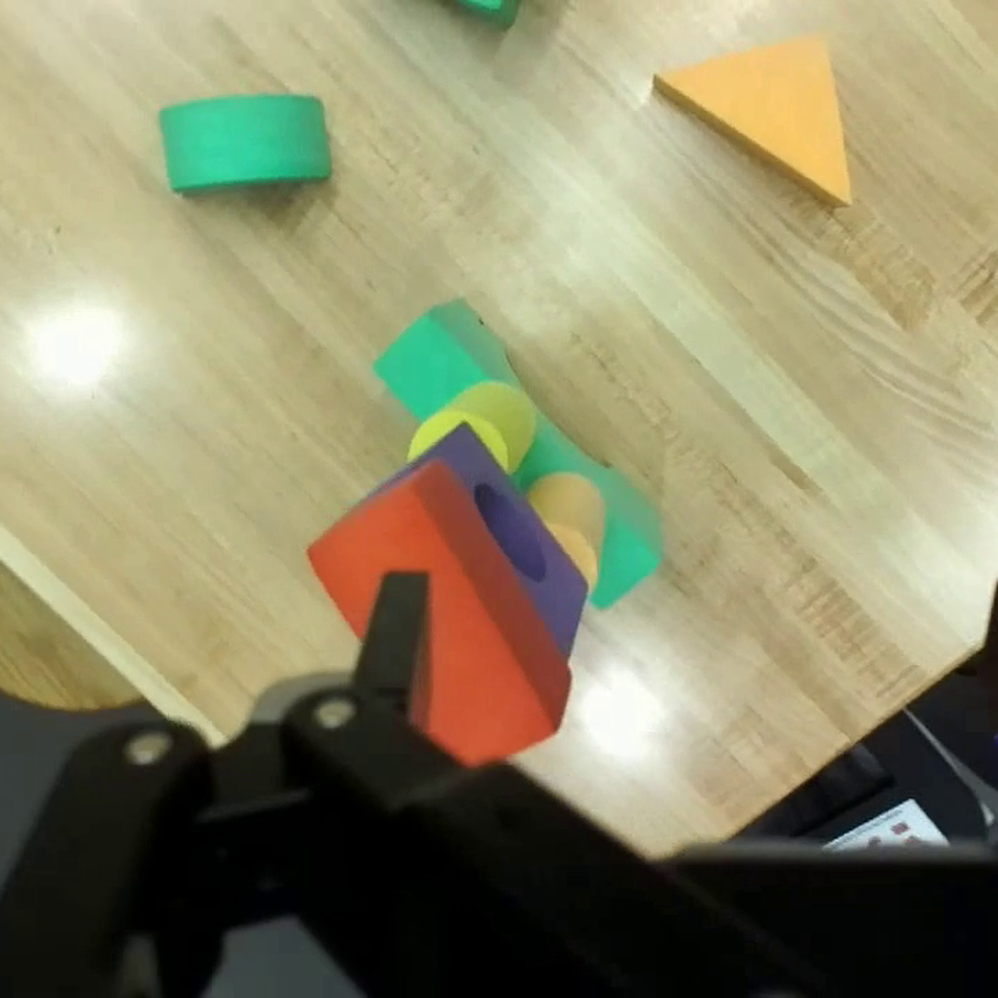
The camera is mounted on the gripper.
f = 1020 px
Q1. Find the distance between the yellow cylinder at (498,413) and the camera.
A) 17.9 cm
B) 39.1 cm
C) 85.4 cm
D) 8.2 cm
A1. B

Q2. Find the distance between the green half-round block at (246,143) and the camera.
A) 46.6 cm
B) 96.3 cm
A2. A

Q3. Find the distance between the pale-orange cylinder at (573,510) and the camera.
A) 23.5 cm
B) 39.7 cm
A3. B

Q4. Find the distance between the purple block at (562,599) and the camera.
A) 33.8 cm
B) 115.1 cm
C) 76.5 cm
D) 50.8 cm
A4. A

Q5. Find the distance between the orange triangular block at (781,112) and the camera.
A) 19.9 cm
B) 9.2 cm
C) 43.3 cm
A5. C

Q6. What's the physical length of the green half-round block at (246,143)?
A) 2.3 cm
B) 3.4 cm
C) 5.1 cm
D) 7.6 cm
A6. D

